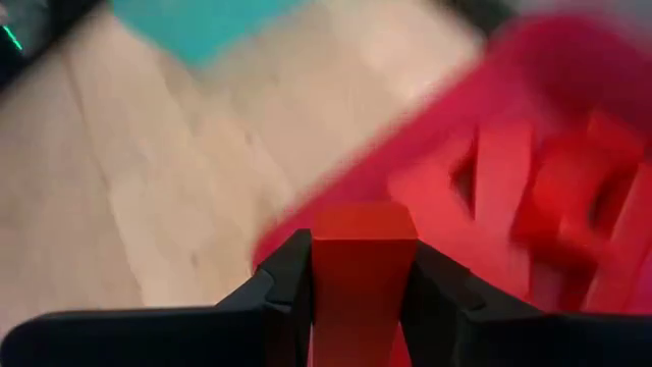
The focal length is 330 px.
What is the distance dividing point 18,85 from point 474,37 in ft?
1.566

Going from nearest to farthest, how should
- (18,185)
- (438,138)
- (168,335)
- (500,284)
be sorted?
1. (168,335)
2. (500,284)
3. (438,138)
4. (18,185)

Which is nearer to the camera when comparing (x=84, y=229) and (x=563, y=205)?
(x=563, y=205)

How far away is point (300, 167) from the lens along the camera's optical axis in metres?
0.229

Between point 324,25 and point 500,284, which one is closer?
point 500,284

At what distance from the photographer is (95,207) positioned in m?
0.281

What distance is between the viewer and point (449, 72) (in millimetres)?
214

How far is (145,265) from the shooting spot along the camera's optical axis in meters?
0.247

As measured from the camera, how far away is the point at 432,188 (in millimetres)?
157

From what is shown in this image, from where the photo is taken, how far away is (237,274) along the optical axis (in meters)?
0.221

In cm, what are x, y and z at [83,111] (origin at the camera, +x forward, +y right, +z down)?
(32.6, -24.5, -7.3)

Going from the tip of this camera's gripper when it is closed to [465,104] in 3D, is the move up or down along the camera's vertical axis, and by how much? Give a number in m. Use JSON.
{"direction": "up", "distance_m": 0.056}

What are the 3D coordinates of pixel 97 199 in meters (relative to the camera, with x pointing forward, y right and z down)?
(0.284, -0.201, 0.013)

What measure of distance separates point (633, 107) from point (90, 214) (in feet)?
1.224

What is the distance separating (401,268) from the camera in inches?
3.19

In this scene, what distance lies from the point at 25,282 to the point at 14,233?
55 millimetres

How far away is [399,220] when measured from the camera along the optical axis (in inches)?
3.36

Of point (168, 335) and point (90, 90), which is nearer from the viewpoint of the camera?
point (168, 335)

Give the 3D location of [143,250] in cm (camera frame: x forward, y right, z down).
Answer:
(25.2, -14.3, 5.1)

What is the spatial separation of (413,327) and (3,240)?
397mm

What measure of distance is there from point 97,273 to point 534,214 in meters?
0.305

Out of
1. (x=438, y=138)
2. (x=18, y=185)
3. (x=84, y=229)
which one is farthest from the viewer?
(x=18, y=185)

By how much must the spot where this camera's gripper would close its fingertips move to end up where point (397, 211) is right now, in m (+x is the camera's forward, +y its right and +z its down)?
(-0.019, 0.009, -0.011)

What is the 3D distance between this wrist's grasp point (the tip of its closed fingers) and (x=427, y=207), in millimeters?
57

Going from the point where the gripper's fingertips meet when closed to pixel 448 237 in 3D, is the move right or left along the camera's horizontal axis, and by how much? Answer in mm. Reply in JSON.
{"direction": "right", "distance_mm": 44}

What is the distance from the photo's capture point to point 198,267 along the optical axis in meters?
0.232

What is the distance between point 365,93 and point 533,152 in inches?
4.40
